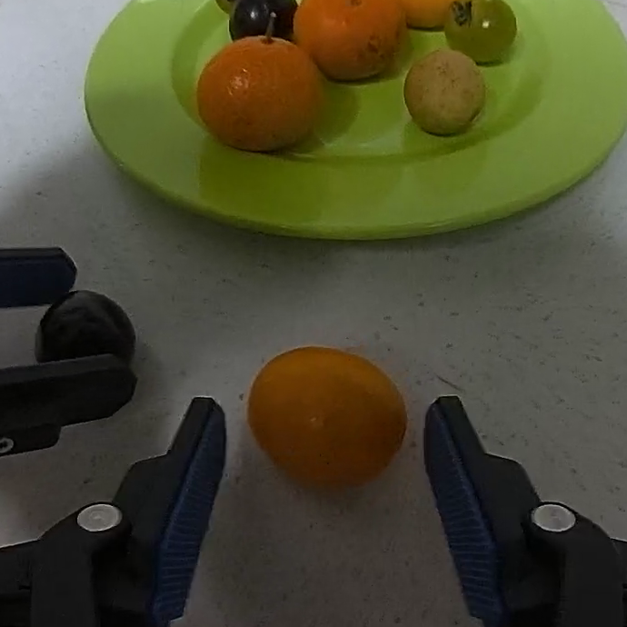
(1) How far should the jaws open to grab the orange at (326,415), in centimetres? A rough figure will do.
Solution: Somewhere near 4 centimetres.
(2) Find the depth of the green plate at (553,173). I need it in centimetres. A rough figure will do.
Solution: Close to 16 centimetres.
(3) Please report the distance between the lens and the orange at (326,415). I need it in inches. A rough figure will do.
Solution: Approximately 4 inches.
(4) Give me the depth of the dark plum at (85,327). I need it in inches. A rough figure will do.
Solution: The depth is 5 inches.
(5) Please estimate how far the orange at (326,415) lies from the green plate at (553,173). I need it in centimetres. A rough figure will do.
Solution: It's about 10 centimetres.
